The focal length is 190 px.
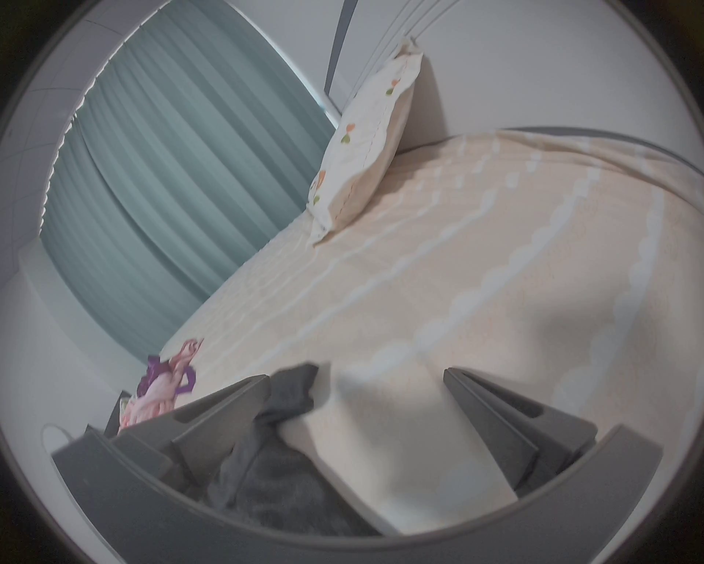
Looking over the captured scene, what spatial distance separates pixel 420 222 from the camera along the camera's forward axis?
201mm

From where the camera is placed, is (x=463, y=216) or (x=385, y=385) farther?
(x=463, y=216)

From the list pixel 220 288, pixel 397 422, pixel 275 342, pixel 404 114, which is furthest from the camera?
pixel 220 288

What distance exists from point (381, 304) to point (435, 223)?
4.19 inches

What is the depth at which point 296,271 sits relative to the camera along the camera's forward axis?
0.311 meters

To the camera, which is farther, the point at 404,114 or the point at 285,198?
the point at 285,198

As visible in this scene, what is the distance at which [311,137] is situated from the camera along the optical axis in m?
1.050

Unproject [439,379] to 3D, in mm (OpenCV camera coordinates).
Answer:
(45, 49, 84)

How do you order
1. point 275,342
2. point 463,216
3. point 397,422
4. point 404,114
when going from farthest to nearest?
1. point 404,114
2. point 275,342
3. point 463,216
4. point 397,422

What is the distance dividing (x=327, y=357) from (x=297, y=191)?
1.298 m

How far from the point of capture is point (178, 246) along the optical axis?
1111 mm

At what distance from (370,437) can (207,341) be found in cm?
46.9

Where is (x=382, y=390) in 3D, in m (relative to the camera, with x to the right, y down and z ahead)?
(0.018, 0.060, 0.096)

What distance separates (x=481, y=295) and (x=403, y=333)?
0.179ft

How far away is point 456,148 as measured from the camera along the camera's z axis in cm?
28.1

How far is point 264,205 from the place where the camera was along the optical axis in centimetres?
116.9

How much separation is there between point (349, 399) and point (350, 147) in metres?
0.367

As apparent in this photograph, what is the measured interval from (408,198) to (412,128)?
0.996 feet

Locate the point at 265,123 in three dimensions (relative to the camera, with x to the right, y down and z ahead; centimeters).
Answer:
(-54.0, -100.2, 91.8)

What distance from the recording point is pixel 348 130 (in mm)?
301

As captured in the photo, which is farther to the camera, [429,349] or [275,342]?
[275,342]

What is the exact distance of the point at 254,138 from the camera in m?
0.948

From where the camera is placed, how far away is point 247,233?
1.221m
